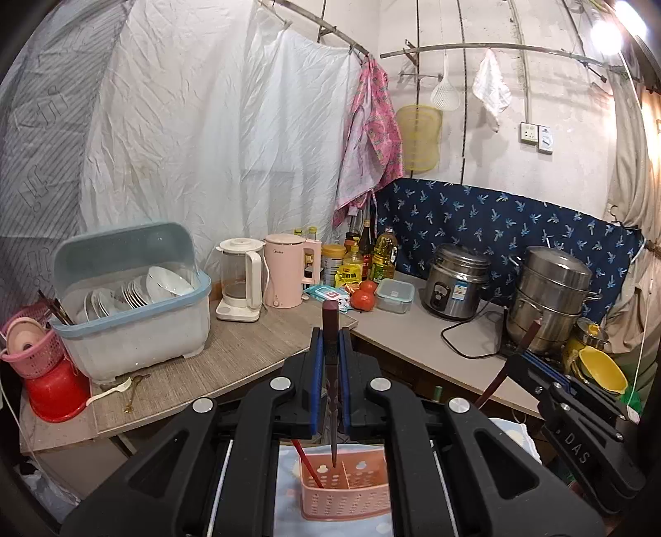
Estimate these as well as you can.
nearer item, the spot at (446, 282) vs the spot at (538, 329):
The spot at (538, 329).
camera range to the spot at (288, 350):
64 cm.
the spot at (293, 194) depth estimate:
100 cm.
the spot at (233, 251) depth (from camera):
71 cm.
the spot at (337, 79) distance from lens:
94 cm.
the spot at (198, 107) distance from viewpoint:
56 cm.
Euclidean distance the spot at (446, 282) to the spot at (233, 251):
74 cm.
